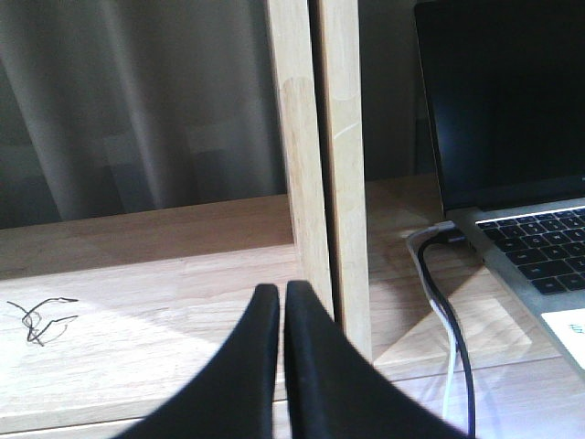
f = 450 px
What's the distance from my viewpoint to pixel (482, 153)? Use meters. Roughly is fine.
0.46
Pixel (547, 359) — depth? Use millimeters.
325
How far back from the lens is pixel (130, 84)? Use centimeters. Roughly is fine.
59
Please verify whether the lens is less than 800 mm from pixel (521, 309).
yes
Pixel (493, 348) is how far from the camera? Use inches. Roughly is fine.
13
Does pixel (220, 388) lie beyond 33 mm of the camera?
yes
